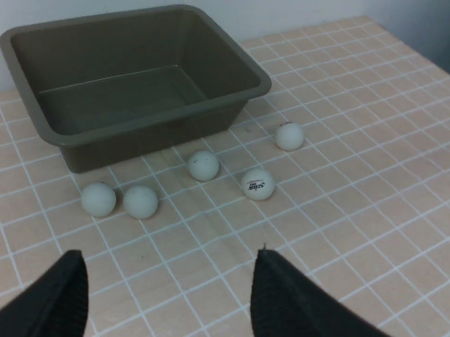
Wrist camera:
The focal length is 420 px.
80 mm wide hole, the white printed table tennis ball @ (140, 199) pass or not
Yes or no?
Yes
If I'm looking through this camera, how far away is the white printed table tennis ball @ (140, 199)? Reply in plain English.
Looks like 470 mm.
